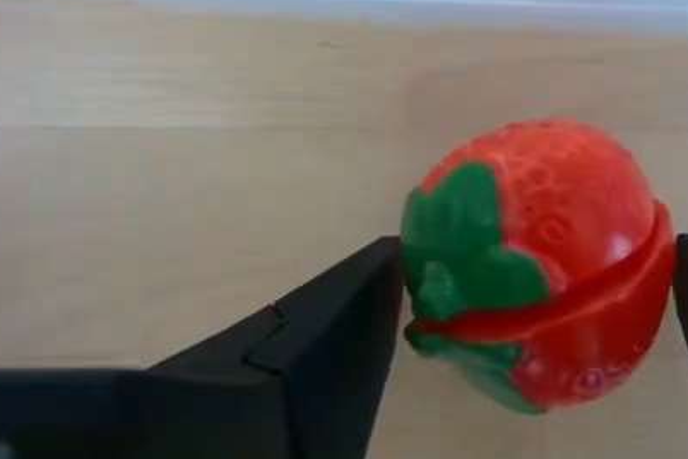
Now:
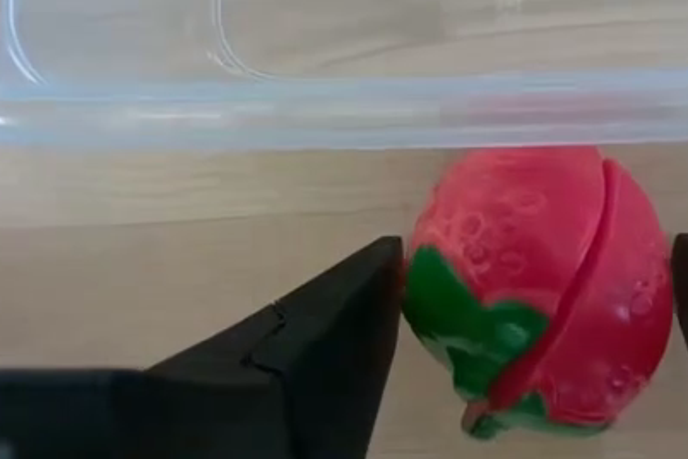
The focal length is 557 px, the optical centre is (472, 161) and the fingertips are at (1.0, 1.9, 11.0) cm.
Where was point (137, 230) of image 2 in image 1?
[83, 131]
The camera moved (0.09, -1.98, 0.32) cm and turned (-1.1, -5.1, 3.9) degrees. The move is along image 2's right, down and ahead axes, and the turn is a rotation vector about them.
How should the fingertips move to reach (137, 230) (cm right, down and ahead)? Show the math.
Same point in image 1: (83, 131)
Lens distortion: small
Without the rotation = (83, 131) rotated by (1.1, 5.1, -3.9) degrees = (151, 146)
Parallax in y = 146 - 230 = -84 px
Pixels from centre = 146 - 161 = -15 px
Depth = (focal length * move down - pixels from centre * move ahead) / parallax = (557 * (-1.98) - (-15) * 0.32) / (-84) = (-1102.86 - (-4.8)) / (-84) = -1098.06 / (-84) = 13.1 cm
Right of the camera = (x - centre x) * depth / focal length = (137 - 472) * 13.1 / 557 = -7.9 cm
Down from the camera = (y - centre y) * depth / focal length = (230 - 161) * 13.1 / 557 = 1.6 cm
Offset = (right, down, depth) - fingertips = (-7.9, 1.6, 13.1) - (1.0, 1.9, 11.0) = (-8.9, -0.3, 2.1) cm
If I closed now, would that point be between the fingertips? no
